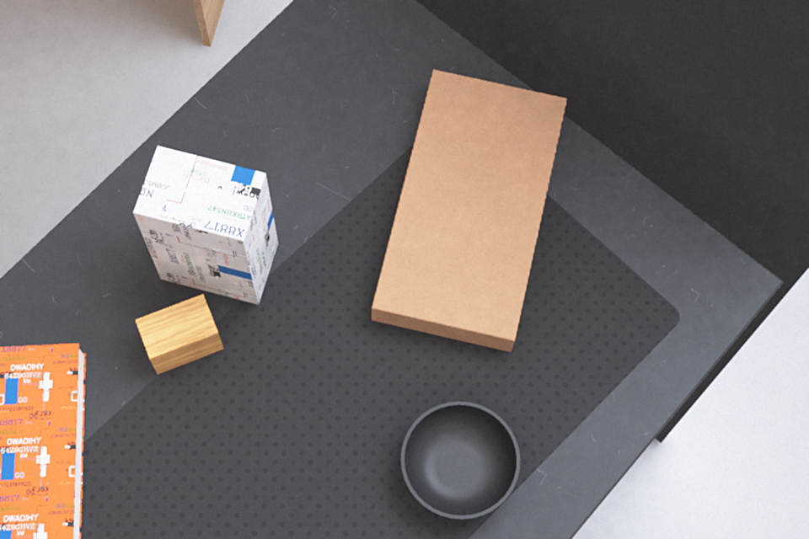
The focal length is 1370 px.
In camera coordinates, the block located at (179,334) has a depth of 1.20 meters.
Looking through the camera, the spot at (643,115) is about 1.44 meters away.
distance from the spot at (312,448) to the spot at (613,415) is roughly 0.27 meters
Looking through the camera, the bowl located at (460,460) is about 1.21 meters away.
The distance of the spot at (708,398) from the box located at (469,211) is about 1.07 meters.
Straight-line distance, the block located at (179,334) to the bowl located at (460,460): 0.27 meters.
Looking through the camera, the spot at (708,398) is about 2.21 meters away.
The distance separating the spot at (438,226) and the spot at (643,115) is roughly 0.31 meters.
